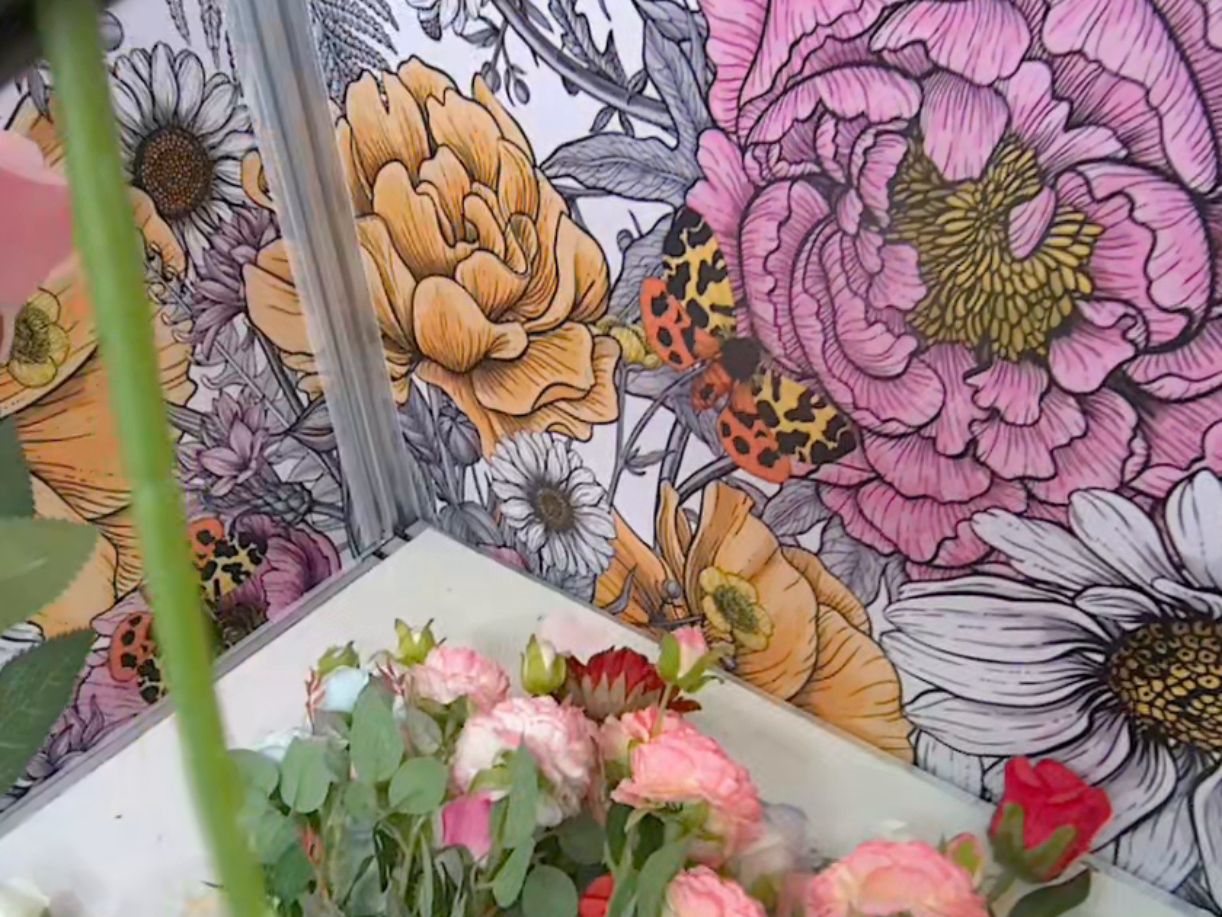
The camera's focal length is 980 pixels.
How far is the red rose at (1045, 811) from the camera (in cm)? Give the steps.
Real size ≈ 5.9 cm
Endpoints: (1010, 868), (1070, 772)
Size in the image = sqrt((1070 - 1010)^2 + (868 - 772)^2) = 113 px
Distance from the camera = focal length * real size / size in the image = 980 * 5.9 / 113 = 51.2 cm
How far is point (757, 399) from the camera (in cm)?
56.8
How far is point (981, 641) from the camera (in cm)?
55.0
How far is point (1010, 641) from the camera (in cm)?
53.7
